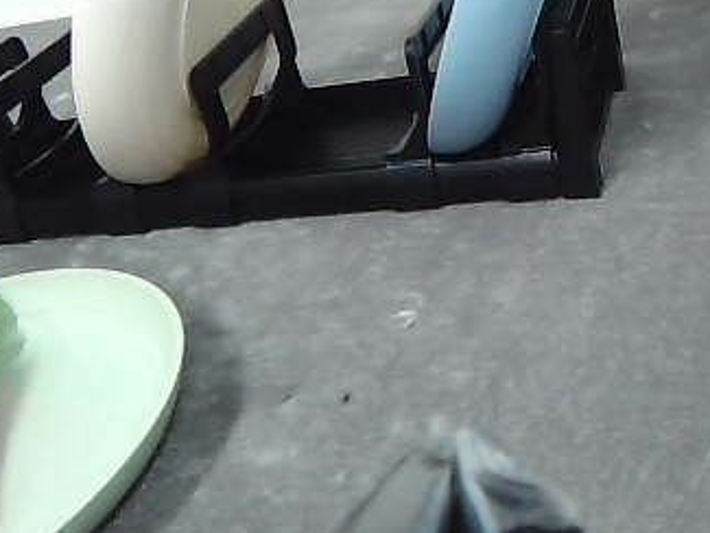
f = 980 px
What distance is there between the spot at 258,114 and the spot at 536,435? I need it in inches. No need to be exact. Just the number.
10
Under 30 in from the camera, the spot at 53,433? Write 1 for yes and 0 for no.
1
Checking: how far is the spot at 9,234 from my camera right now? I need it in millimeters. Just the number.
543
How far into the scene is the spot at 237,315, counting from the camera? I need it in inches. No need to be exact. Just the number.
17
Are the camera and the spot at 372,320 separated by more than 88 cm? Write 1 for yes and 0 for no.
0
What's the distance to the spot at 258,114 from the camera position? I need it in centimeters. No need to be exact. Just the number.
51
